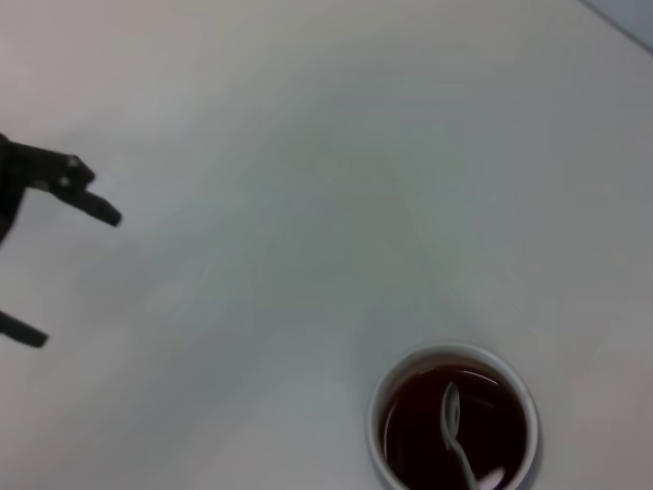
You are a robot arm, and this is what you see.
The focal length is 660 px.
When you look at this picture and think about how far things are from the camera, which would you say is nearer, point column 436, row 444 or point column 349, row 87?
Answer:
Point column 436, row 444.
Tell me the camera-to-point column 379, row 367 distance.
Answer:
16.4 inches.
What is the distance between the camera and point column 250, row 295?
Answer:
17.9 inches.
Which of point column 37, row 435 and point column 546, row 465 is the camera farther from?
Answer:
Point column 37, row 435.
